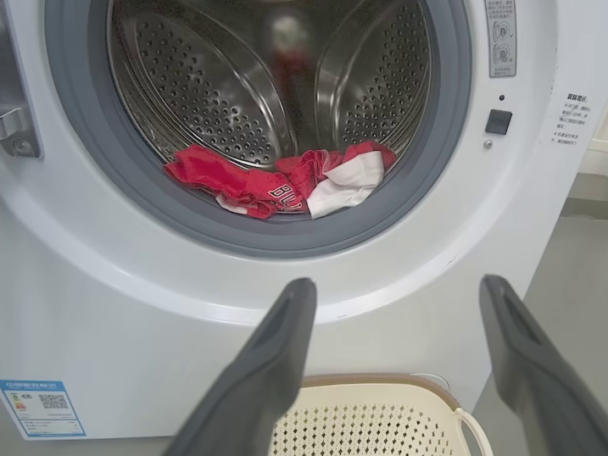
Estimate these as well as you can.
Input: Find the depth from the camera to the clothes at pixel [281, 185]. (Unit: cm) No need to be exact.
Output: 47 centimetres
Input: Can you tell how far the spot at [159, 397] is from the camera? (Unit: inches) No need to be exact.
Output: 20 inches
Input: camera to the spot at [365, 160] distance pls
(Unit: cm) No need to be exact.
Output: 45 centimetres
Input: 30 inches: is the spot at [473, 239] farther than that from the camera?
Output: no
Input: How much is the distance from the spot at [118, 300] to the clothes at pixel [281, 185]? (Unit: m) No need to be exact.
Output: 0.19 metres
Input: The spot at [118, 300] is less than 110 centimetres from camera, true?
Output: yes
